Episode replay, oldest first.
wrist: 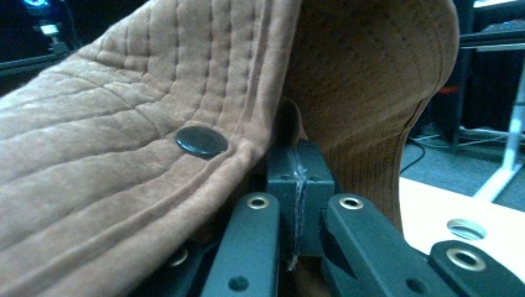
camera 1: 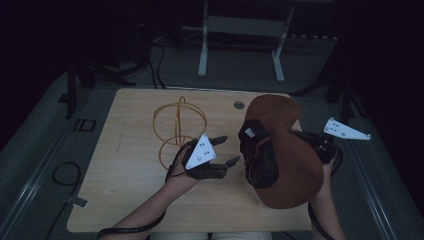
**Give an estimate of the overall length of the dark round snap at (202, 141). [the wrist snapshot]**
Around 1.5 centimeters, longest side.

